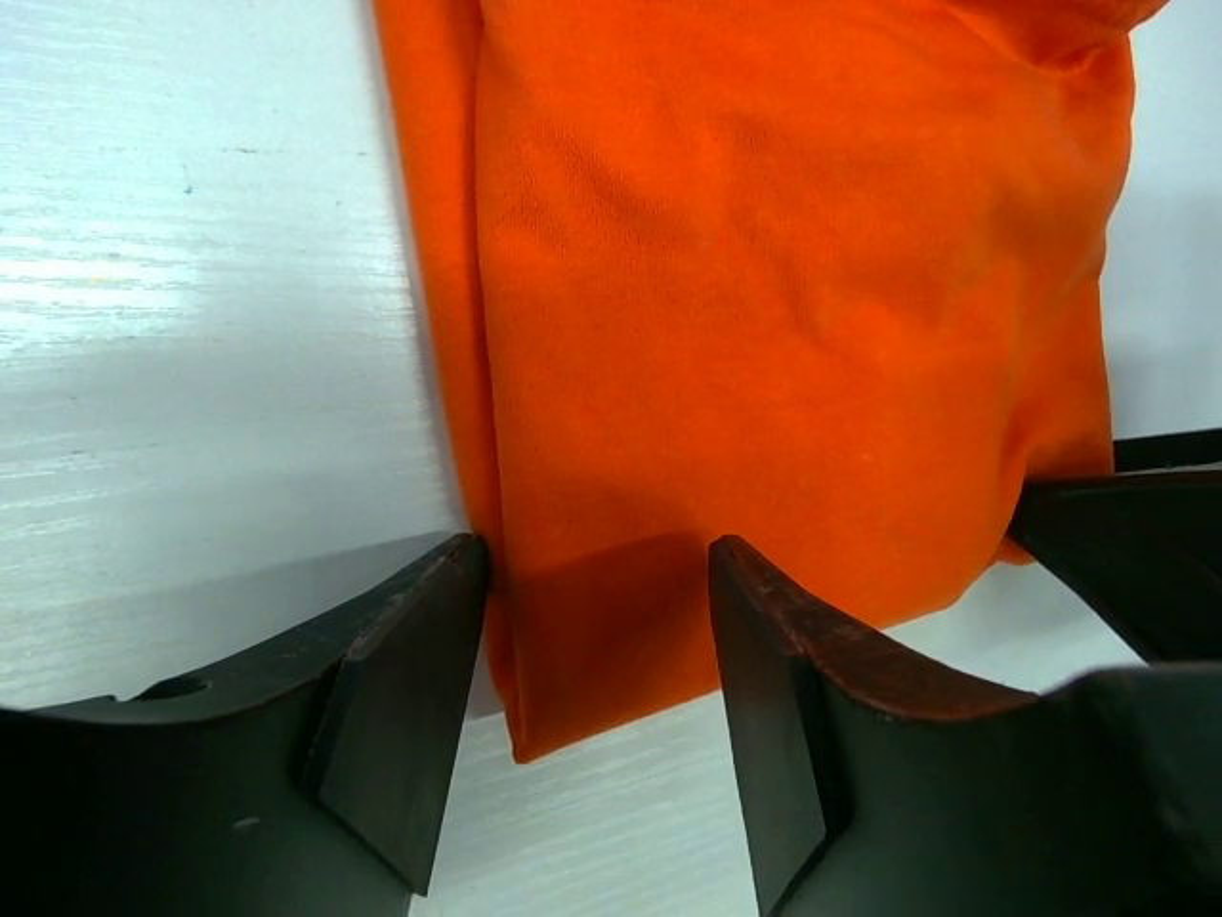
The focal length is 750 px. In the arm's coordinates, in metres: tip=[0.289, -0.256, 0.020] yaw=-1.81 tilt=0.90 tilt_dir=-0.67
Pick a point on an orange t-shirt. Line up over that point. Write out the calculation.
Orange t-shirt: pixel (764, 287)
Going straight down, the gripper lands at: (585, 550)
Gap right in the picture ≈ 0.041 m
Gap up in the picture ≈ 0.053 m
Picture right, in the arm's axes = (cos(yaw), sin(yaw)) = (cos(-1.81), sin(-1.81)) = (-0.237, -0.972)
Picture up, in the arm's axes = (-sin(yaw), cos(yaw)) = (0.972, -0.237)
Move = gap right × picture right + gap up × picture up = 0.041 × (-0.237, -0.972) + 0.053 × (0.972, -0.237) = (0.042, -0.052) m
New position = tip + move = (0.289, -0.256) + (0.042, -0.052) = (0.331, -0.308) m
Distance to move = √(0.042² + (-0.052)²) = 0.067 m
Lined up before moving (within 0.02 m)? 0.067 ≥ 0.02, so no
